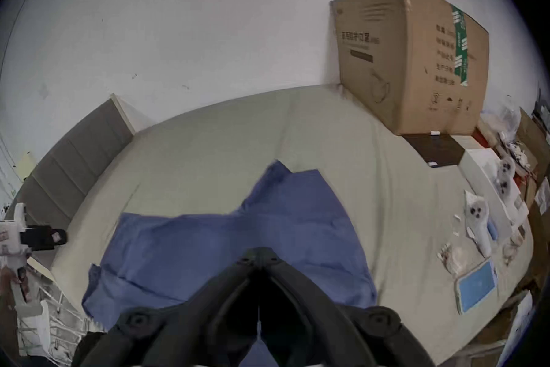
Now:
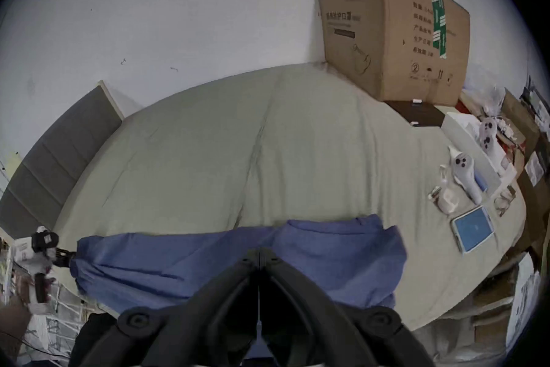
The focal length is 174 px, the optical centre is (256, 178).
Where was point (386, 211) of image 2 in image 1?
[392, 272]
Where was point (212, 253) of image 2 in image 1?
hidden
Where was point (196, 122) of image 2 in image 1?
[205, 151]
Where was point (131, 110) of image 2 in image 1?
[143, 125]
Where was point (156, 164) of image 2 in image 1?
[163, 195]
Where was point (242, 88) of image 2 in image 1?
[254, 113]
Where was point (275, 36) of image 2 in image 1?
[289, 56]
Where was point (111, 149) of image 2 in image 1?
[121, 166]
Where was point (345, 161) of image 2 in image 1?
[357, 213]
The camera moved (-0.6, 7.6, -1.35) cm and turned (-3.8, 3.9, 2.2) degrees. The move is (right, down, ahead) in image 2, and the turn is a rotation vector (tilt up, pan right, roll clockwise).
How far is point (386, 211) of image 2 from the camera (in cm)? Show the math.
Match in image 1: (392, 272)
Lens distortion: too large to triangulate
Depth by eye ≈ 24.0 cm
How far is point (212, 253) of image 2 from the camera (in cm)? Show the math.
Match in image 1: hidden, so can't triangulate
Depth by eye ≈ 26.1 cm
